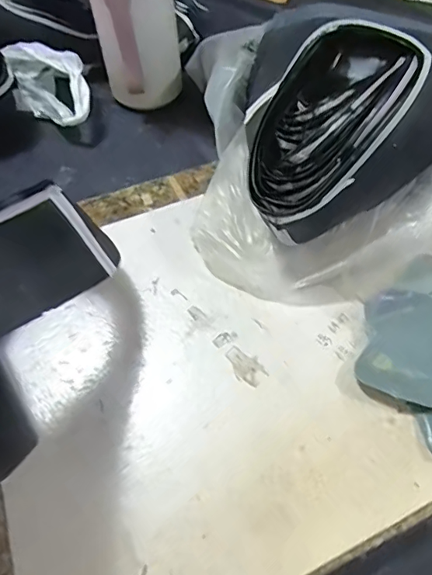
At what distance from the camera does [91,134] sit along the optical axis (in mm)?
527

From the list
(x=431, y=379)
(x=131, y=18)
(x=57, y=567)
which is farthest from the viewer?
(x=131, y=18)

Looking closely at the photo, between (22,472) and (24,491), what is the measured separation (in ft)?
0.038

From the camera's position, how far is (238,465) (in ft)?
1.008

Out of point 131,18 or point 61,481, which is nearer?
point 61,481

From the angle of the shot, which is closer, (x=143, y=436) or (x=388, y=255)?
(x=143, y=436)

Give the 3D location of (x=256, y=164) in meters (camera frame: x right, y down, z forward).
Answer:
(0.029, -0.089, 0.354)

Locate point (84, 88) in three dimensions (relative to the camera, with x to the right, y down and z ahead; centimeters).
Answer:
(-13.4, -20.5, 50.7)

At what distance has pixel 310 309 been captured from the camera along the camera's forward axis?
0.365m

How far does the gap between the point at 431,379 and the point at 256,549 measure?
0.145 metres

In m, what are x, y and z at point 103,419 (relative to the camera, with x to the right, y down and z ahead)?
(-0.070, 0.083, 0.328)

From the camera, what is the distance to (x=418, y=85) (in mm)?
350

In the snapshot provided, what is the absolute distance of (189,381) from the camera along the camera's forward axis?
34.1 cm

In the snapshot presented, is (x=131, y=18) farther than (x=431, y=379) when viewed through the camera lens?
Yes

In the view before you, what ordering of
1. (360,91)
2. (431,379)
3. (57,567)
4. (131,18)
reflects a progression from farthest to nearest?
1. (131,18)
2. (360,91)
3. (431,379)
4. (57,567)

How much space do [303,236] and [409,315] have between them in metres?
0.092

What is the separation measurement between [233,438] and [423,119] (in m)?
0.259

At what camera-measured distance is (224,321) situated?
0.363 m

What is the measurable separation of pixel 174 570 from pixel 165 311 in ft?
0.537

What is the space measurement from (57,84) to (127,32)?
0.417 ft

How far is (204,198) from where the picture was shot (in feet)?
1.401

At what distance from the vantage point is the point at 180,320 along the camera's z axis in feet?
1.207

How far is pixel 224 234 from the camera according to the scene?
39.4cm
